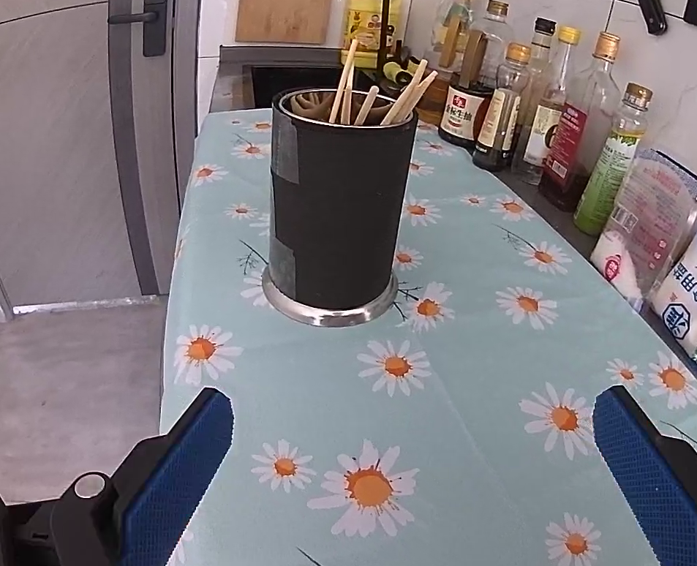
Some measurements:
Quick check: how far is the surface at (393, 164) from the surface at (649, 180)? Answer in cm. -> About 29.9 cm apart.
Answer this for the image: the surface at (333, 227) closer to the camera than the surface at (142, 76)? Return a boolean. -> True
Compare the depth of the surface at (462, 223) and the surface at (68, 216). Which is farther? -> It's the surface at (68, 216).
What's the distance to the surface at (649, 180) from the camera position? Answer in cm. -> 39.4 cm from the camera.
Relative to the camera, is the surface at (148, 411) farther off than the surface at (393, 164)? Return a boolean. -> True
